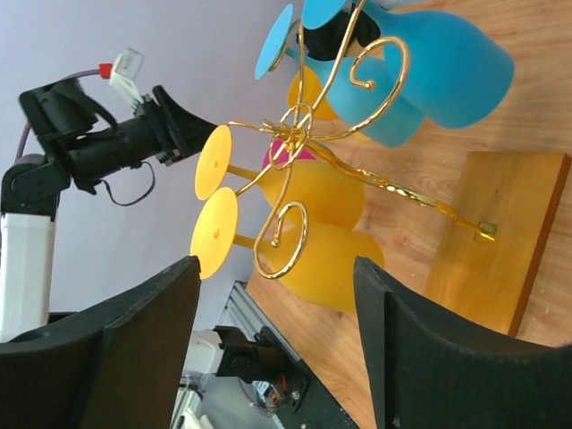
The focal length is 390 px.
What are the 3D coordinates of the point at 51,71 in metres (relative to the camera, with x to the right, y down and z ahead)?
(-0.442, -0.269, 0.723)

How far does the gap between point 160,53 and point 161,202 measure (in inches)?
12.59

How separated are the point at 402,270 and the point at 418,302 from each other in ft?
1.66

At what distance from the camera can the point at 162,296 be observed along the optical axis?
0.333 ft

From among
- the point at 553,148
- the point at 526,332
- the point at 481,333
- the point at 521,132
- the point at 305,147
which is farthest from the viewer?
the point at 521,132

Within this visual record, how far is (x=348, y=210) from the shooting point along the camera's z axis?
16.17 inches

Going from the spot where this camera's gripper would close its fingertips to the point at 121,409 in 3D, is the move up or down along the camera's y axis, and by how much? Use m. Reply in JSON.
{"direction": "down", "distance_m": 0.021}

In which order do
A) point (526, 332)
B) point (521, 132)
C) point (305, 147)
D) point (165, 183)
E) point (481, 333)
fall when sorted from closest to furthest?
point (481, 333), point (305, 147), point (526, 332), point (521, 132), point (165, 183)

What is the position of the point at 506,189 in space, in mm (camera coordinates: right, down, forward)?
(265, -31, 455)

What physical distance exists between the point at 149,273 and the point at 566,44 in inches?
34.47

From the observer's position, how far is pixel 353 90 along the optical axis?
37.9 cm

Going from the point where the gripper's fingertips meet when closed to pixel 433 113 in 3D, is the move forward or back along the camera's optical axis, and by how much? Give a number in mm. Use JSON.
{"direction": "forward", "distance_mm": 184}

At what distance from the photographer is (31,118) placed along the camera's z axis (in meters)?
0.44

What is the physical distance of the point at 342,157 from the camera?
0.78m

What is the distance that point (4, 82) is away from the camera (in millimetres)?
696

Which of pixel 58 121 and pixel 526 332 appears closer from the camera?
pixel 526 332

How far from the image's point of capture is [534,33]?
0.50m

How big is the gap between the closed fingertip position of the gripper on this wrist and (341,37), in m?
0.22

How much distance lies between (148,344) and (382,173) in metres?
0.62

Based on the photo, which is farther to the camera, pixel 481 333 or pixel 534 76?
pixel 534 76

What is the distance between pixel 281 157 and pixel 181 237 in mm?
661

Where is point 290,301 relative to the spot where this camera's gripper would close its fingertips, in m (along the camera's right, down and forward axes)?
(0.015, 0.161, 0.644)

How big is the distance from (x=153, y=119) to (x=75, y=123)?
91 mm

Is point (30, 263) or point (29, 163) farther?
point (30, 263)

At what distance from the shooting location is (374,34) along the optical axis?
305 mm

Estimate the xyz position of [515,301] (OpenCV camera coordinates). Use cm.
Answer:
(24.9, 9.5, 41.1)

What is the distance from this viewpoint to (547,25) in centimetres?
49.0
